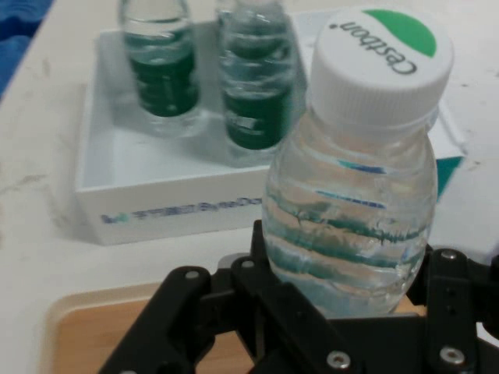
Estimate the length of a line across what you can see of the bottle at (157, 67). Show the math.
True size ≈ 5.4 cm
Edges: (133, 70), (194, 63)
Size in the image = √((194 - 133)² + (70 - 63)²) = 61 px
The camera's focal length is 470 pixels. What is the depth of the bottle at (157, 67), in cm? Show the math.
Distance = focal length · true size / size in the image = 470 · 5.4 / 61 = 41.6 cm
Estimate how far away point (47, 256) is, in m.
0.401
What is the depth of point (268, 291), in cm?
12.2
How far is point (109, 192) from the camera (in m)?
0.350
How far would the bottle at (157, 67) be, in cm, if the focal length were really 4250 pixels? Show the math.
Distance = focal length · true size / size in the image = 4250 · 5.4 / 61 = 376.2 cm
